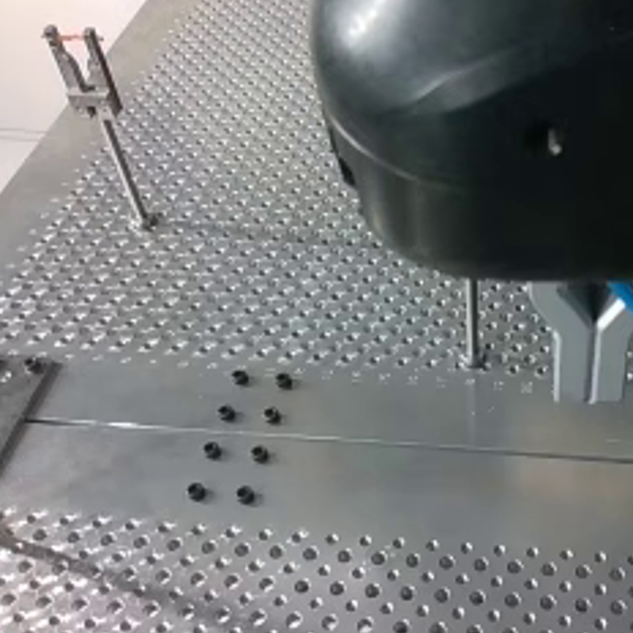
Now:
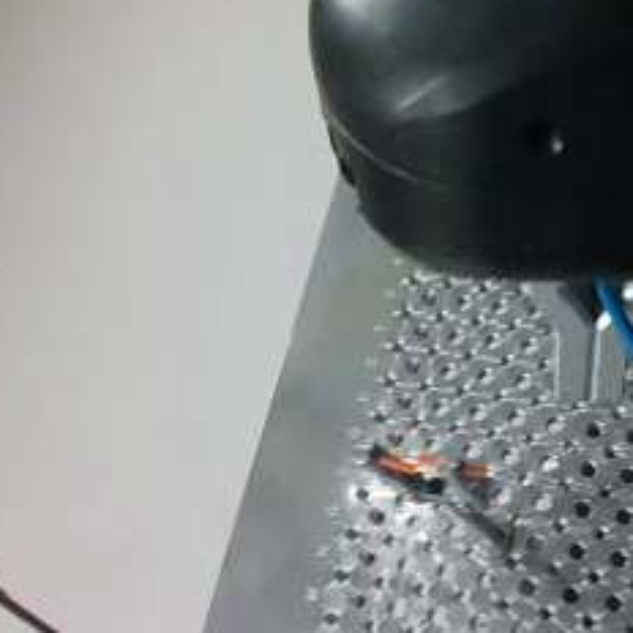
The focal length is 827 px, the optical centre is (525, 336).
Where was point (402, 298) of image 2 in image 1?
out of view
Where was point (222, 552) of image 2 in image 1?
out of view
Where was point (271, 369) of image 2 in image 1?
out of view
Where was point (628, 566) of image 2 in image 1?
out of view
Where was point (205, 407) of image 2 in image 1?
out of view
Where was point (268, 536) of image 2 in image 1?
out of view
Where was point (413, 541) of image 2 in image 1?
out of view
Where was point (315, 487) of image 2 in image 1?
out of view
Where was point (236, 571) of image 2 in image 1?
out of view
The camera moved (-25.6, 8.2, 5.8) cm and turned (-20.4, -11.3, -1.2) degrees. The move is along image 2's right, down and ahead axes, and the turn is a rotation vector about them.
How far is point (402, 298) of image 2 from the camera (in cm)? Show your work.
Same point in image 1: out of view, so can't triangulate
Estimated depth ≈ 44.7 cm
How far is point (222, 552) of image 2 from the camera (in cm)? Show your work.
Same point in image 1: out of view, so can't triangulate
Estimated depth ≈ 42.8 cm
